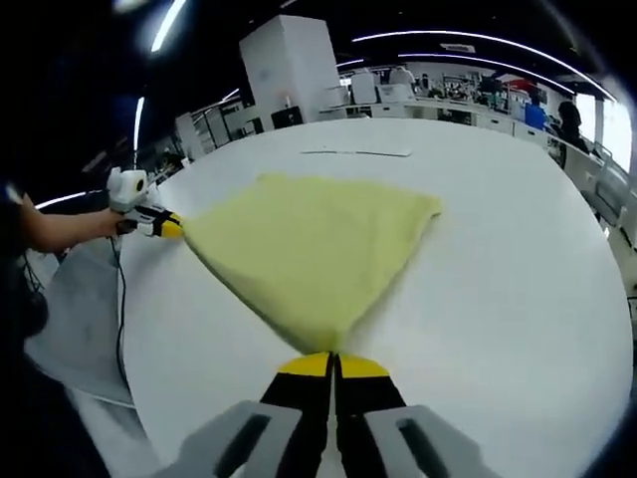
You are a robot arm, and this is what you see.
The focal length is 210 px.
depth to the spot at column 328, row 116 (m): 2.53
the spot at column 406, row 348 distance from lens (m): 0.13
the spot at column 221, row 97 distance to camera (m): 4.29
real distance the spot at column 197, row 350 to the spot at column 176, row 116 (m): 6.91
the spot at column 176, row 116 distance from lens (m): 3.79
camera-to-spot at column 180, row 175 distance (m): 1.06
